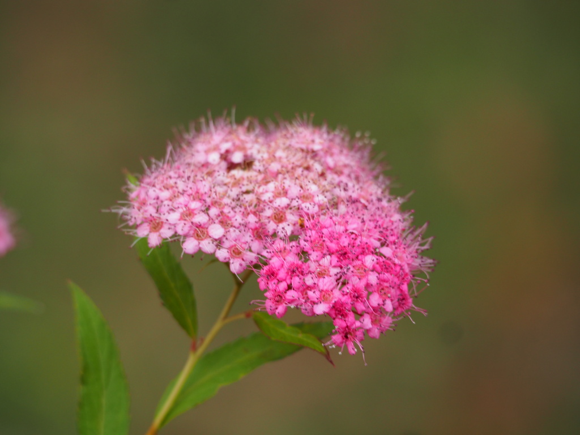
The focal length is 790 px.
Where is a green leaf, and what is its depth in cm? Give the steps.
Pixel: (233, 366)
Endpoints: (158, 410), (324, 323)
Apparent size = √((324 − 158)² + (410 − 323)²) = 187 px
True size ≈ 3.5 cm
Depth = focal length × true size / apparent size = 790 × 3.5 / 187 = 14.8 cm
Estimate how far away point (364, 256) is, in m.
0.137
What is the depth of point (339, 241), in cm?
13.7
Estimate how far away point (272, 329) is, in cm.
13.4
